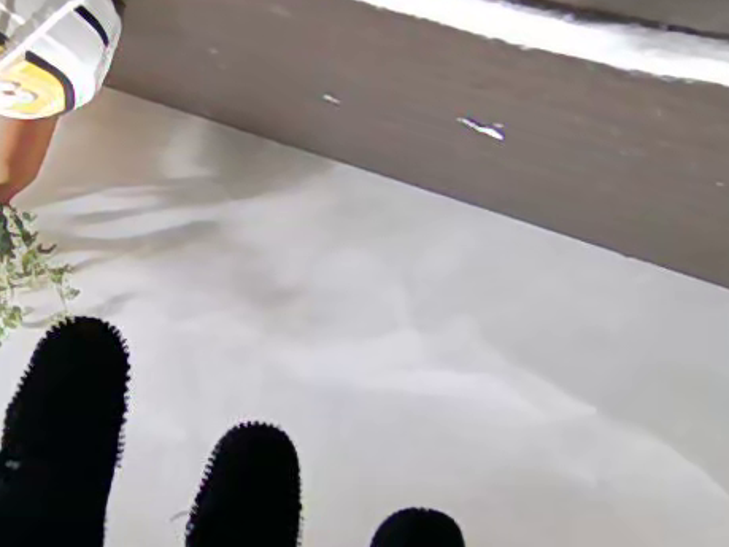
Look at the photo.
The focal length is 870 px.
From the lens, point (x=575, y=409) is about 19.0 inches away.
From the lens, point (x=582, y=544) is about 18.8 inches away.
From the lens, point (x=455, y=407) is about 19.7 inches away.
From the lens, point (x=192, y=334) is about 21.5 inches away.
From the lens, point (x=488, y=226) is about 19.8 inches away.
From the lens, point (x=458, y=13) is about 6.9 inches away.
